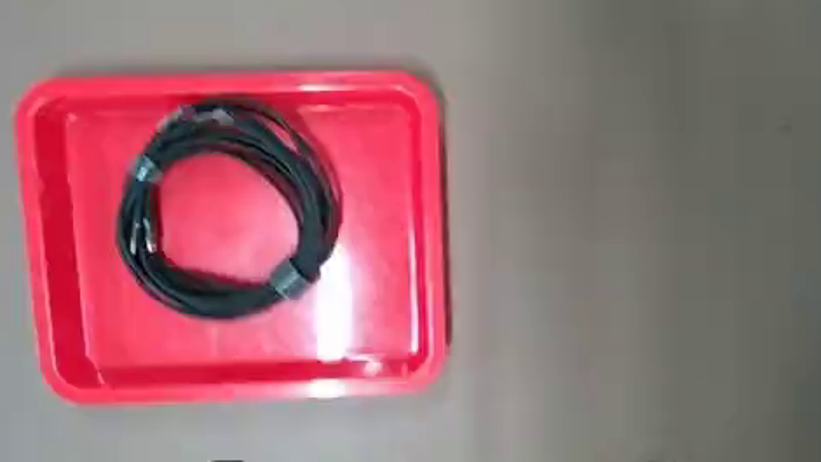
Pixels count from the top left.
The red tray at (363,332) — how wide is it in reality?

Roughly 0.330 meters.

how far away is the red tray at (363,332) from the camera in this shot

Looks like 0.588 meters.

